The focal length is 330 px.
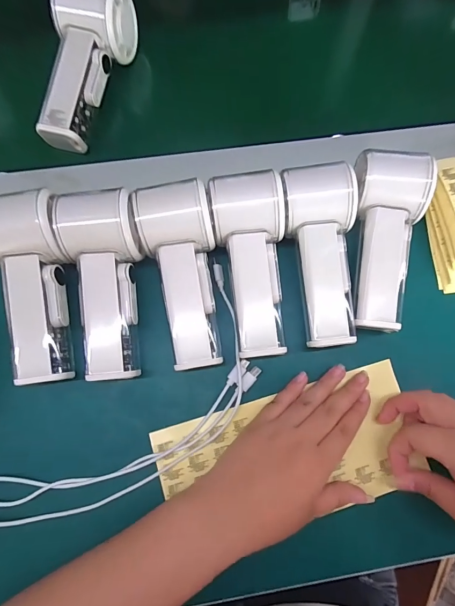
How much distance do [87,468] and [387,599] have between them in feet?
1.324

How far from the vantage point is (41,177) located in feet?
1.089

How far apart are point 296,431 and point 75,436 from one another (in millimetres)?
188

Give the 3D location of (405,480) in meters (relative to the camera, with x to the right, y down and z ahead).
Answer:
(0.138, 0.138, 0.236)

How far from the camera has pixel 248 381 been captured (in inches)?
11.13

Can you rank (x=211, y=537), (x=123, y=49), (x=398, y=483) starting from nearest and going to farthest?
(x=211, y=537), (x=398, y=483), (x=123, y=49)

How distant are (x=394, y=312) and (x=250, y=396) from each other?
0.140m

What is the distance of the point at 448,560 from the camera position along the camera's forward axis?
0.475m

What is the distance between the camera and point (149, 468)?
0.886 ft

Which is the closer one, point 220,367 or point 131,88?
point 220,367

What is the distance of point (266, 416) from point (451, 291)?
0.206m

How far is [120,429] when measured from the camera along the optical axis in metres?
0.287

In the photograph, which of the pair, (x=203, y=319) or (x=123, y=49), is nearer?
(x=203, y=319)

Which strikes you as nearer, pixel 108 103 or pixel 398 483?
pixel 398 483

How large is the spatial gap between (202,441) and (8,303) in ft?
0.622

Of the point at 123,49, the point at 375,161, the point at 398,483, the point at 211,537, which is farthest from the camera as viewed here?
the point at 123,49

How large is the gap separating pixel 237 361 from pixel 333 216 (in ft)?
0.475

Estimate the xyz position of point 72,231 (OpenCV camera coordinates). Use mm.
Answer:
(-120, -54, 280)

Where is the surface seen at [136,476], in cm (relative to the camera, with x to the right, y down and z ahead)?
(-7.4, 14.4, 26.9)

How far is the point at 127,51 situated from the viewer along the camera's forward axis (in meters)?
0.367

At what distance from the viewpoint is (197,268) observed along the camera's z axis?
277mm

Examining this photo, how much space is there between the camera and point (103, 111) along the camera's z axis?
14.40 inches

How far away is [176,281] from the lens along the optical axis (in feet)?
0.913
